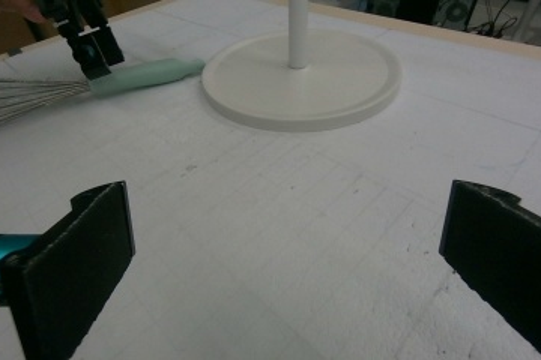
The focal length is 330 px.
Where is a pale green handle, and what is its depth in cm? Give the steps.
Pixel: (161, 71)
Edge pixels: (91, 86), (203, 63)
Span in the image = √((203 - 91)² + (86 - 63)²) = 114 px
Actual span ≈ 12.4 cm
Depth = focal length · actual span / span in the image = 330 · 12.4 / 114 = 35.9 cm
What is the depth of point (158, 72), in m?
0.359
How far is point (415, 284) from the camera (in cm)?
17.6
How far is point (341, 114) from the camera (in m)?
0.279
